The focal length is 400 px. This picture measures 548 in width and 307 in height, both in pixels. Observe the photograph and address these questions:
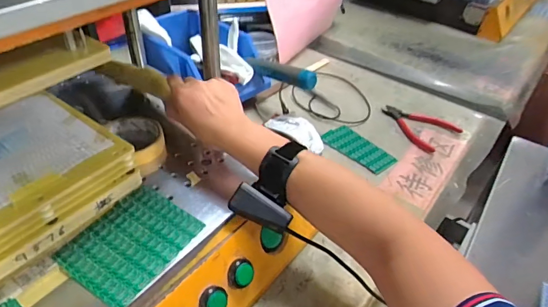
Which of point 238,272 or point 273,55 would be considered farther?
point 273,55

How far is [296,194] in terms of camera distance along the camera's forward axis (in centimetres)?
42.8

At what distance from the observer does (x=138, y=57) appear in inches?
26.03

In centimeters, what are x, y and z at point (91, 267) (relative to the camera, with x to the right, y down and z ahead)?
(-18.3, 11.4, 40.0)

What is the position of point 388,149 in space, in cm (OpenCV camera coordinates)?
(20.2, -0.7, 70.6)

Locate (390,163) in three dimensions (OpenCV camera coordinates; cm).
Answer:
(19.8, 1.7, 67.9)

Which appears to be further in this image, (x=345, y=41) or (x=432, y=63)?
(x=345, y=41)

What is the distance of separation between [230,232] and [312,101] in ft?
1.389

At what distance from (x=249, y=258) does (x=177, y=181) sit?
0.441 feet

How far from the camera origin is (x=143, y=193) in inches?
18.61

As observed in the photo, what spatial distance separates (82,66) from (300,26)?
62.9 centimetres

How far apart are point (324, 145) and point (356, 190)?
312 millimetres

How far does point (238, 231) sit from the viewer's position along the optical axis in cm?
45.1

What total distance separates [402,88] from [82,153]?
0.665m

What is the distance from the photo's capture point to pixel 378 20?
1.158 metres

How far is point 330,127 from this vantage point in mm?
735

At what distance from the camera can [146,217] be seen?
44.9 cm

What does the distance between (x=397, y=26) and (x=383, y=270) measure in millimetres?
928

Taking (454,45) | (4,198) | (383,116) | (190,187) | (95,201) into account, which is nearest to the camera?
(4,198)

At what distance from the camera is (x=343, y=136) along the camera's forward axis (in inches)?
28.35

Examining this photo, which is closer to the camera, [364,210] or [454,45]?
[364,210]

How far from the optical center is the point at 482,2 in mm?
1015

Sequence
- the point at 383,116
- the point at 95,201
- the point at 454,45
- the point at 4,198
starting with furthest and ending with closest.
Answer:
1. the point at 454,45
2. the point at 383,116
3. the point at 95,201
4. the point at 4,198
